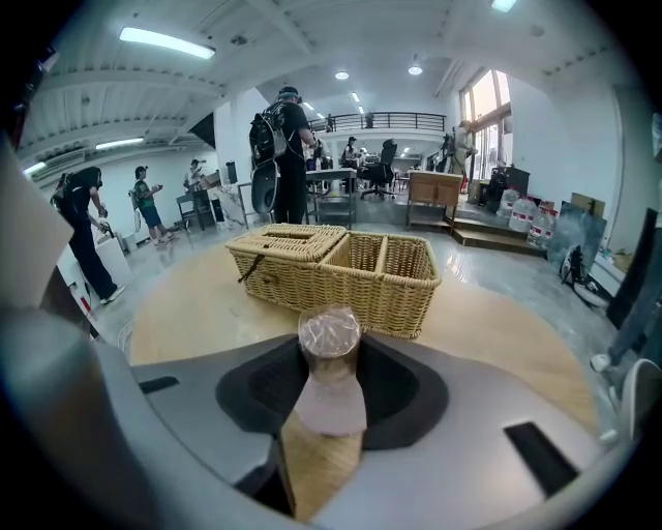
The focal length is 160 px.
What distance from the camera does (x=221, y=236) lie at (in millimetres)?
2320

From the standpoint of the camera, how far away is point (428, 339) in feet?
0.59

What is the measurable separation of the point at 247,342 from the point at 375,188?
329.0 cm

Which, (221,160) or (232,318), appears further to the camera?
(221,160)

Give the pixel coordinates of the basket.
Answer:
[341, 263]

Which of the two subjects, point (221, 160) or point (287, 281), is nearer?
point (287, 281)

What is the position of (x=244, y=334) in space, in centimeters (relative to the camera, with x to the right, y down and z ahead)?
(-12.9, 10.7, 20.1)

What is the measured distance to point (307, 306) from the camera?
22.7 centimetres

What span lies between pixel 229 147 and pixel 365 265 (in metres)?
4.29

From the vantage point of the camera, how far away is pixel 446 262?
1236 millimetres

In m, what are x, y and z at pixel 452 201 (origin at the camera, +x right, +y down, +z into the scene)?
(1.471, -0.748, 1.578)

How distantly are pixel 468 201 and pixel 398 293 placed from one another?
471.7 centimetres

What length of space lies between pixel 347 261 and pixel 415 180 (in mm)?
1963

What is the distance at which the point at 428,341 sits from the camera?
178 mm

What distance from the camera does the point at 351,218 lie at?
216.7 cm

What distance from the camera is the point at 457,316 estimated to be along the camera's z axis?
0.20 metres

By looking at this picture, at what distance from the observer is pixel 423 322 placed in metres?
0.20

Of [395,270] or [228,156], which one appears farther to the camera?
[228,156]

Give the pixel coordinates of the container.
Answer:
(329, 336)
